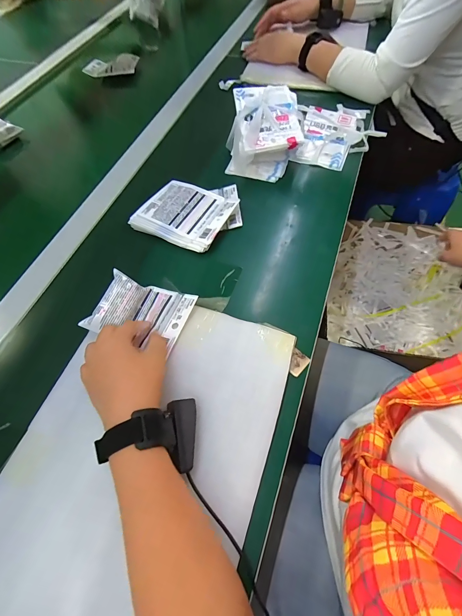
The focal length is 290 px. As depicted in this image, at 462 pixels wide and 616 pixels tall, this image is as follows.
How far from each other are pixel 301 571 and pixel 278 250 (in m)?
0.439

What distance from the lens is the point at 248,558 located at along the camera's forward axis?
282 millimetres

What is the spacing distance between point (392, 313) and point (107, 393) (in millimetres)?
978

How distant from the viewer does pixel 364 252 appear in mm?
1001

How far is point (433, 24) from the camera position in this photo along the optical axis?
0.519 m

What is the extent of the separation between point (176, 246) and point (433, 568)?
441 millimetres

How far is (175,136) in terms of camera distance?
760mm

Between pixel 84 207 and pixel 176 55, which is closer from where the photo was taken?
pixel 84 207

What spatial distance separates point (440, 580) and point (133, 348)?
292 mm

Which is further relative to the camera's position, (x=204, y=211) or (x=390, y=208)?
(x=390, y=208)

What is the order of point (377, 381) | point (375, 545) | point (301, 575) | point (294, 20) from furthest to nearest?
1. point (294, 20)
2. point (377, 381)
3. point (301, 575)
4. point (375, 545)

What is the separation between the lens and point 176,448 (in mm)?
293

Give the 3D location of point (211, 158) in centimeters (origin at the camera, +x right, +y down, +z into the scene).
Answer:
(-5.2, -40.7, 79.8)

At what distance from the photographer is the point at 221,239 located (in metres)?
0.472

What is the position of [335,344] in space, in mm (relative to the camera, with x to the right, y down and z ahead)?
(202, 71, 567)

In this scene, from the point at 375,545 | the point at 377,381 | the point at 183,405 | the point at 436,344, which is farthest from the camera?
the point at 436,344

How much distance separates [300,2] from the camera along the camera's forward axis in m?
0.697

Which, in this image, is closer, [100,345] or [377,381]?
[100,345]

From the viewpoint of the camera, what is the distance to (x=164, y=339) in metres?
0.352

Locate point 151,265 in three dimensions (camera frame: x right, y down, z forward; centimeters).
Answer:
(-12.1, -6.5, 44.9)

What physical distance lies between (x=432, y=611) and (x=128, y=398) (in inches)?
9.79

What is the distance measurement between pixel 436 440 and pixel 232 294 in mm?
279

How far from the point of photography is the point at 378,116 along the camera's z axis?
0.755m
